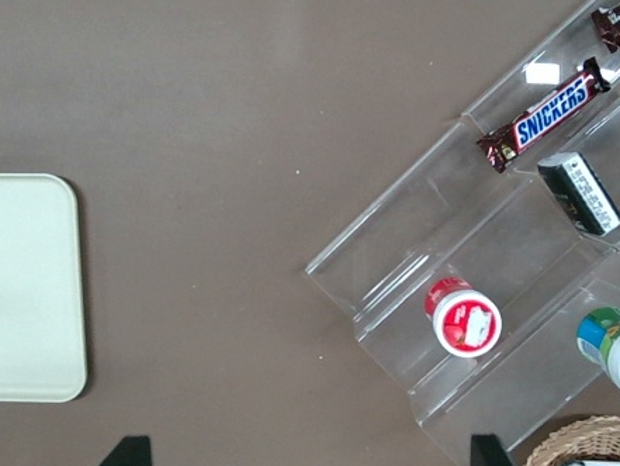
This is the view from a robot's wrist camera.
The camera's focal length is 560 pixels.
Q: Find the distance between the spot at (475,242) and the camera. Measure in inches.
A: The spot at (475,242) sits about 22.8 inches away.
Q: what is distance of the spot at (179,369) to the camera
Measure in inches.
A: It's 24.9 inches away.
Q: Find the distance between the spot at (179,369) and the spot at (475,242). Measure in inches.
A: 14.0 inches or so.
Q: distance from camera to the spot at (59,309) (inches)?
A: Roughly 24.9 inches.
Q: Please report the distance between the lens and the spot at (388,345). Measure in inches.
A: About 23.1 inches from the camera.
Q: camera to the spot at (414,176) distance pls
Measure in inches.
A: It's roughly 22.8 inches from the lens.
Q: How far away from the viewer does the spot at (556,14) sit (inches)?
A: 21.8 inches, roughly.
